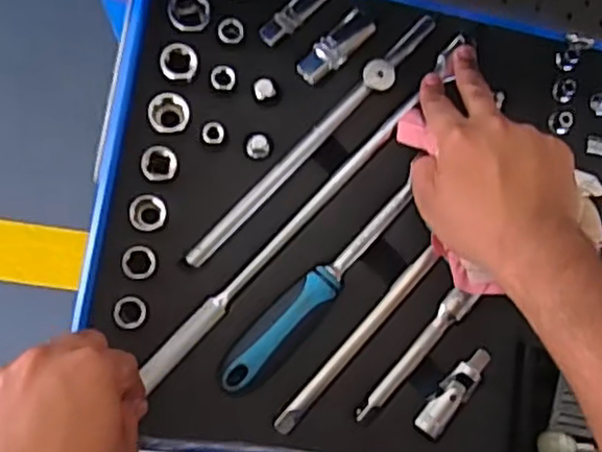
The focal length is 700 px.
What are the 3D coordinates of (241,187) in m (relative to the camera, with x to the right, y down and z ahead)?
(-0.038, -0.026, 0.486)

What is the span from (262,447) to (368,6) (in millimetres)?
313

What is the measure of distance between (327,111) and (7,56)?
1024 millimetres

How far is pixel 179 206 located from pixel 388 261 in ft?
0.481

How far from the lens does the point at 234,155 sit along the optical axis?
48.6cm

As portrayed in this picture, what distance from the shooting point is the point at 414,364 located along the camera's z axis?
0.482 metres

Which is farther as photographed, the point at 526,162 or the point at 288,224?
the point at 288,224

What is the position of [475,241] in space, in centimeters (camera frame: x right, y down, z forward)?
(10.7, 1.0, 41.4)

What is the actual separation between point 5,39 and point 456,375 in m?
1.144

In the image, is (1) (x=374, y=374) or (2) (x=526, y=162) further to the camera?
(1) (x=374, y=374)

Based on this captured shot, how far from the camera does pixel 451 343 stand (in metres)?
0.487

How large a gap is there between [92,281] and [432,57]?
0.921 ft

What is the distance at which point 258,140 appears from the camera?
48.1cm

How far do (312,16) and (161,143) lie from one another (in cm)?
14.2

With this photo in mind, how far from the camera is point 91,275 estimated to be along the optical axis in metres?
0.453

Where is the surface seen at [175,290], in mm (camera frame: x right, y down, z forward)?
(-79, 42, 470)

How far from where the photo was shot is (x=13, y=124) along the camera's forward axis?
1361 mm

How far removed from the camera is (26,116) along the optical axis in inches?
53.32

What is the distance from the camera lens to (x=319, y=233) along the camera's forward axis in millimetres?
485

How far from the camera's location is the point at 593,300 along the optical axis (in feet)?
1.175
